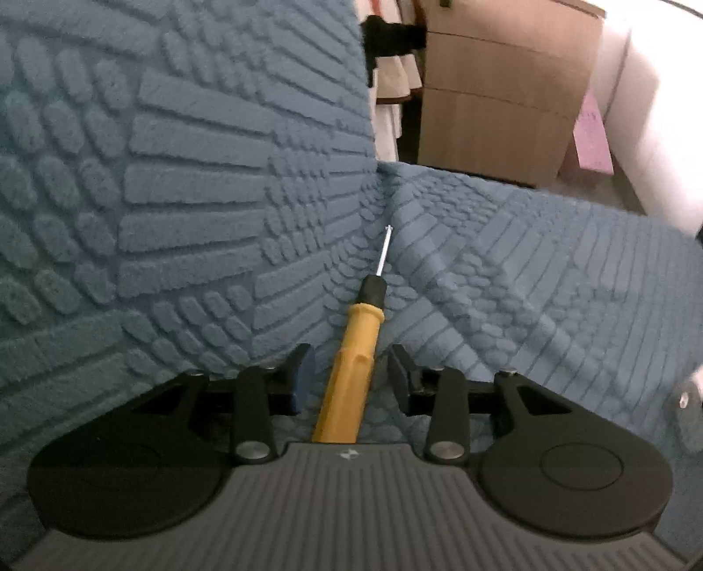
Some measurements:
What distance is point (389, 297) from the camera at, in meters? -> around 0.197 meters
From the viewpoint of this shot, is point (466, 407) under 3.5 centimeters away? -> no
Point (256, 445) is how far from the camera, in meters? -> around 0.061 meters
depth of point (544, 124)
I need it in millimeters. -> around 663 millimeters
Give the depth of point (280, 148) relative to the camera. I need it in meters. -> around 0.125 meters
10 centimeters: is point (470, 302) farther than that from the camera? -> yes
